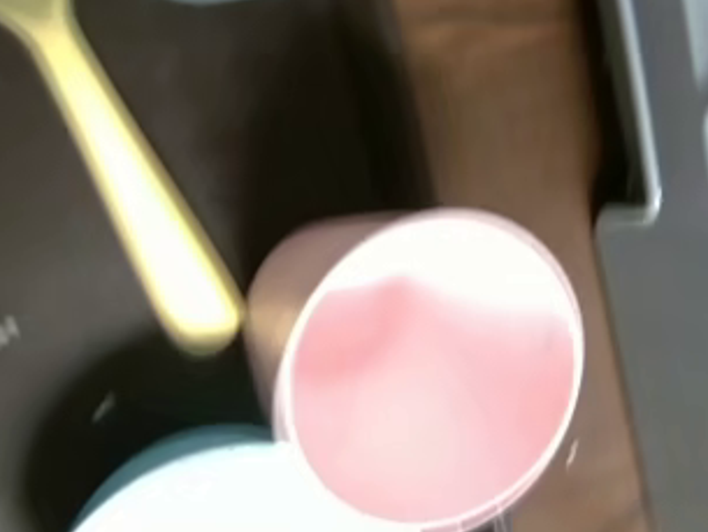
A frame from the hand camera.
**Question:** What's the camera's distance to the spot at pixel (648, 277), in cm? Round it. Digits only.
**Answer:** 26

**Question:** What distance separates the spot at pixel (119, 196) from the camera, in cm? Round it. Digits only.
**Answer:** 22

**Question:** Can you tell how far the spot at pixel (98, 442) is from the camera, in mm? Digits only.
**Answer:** 234

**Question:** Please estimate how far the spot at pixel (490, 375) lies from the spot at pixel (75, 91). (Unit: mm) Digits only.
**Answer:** 138

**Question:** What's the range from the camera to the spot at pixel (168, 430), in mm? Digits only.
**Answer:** 241

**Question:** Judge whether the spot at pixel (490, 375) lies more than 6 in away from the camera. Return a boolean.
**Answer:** True

